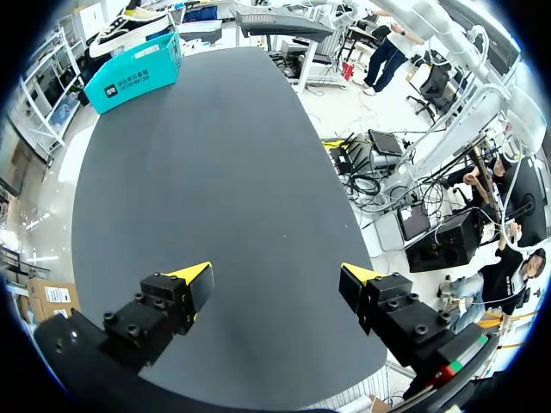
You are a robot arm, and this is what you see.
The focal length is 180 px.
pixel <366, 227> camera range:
107.5 cm
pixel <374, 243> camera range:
104.2 cm
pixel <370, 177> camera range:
114.5 cm
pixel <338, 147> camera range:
124.0 cm
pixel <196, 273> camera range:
9.2 cm
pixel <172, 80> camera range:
42.4 cm
